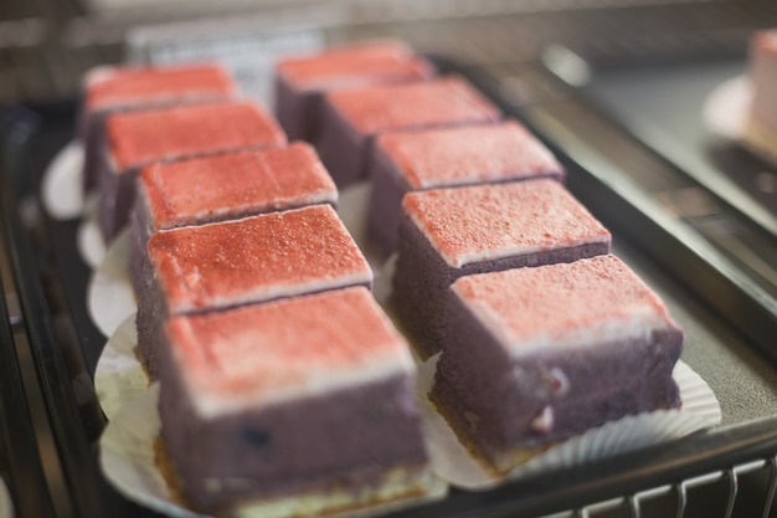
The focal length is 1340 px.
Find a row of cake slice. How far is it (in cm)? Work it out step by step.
Position in the image: (257, 313)
Endpoints: (142, 71), (350, 507)
Apparent size = √((350 - 142)² + (507 - 71)²) = 483 px
Actual size ≈ 14.1 cm
Distance from the camera = focal length × actual size / apparent size = 1340 × 14.1 / 483 = 39.1 cm
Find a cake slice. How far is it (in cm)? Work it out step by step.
Position in the image: (293, 406)
Endpoints: (161, 394), (420, 421)
Apparent size = √((420 - 161)² + (421 - 394)²) = 260 px
Actual size ≈ 7.3 cm
Distance from the camera = focal length × actual size / apparent size = 1340 × 7.3 / 260 = 37.6 cm
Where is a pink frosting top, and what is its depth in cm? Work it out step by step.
Position in the image: (287, 345)
Endpoints: (175, 355), (399, 336)
Apparent size = √((399 - 175)² + (355 - 336)²) = 225 px
Actual size ≈ 6.3 cm
Distance from the camera = focal length × actual size / apparent size = 1340 × 6.3 / 225 = 37.5 cm
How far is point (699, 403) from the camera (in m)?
0.430
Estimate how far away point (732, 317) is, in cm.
47.1
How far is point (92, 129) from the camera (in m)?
0.560
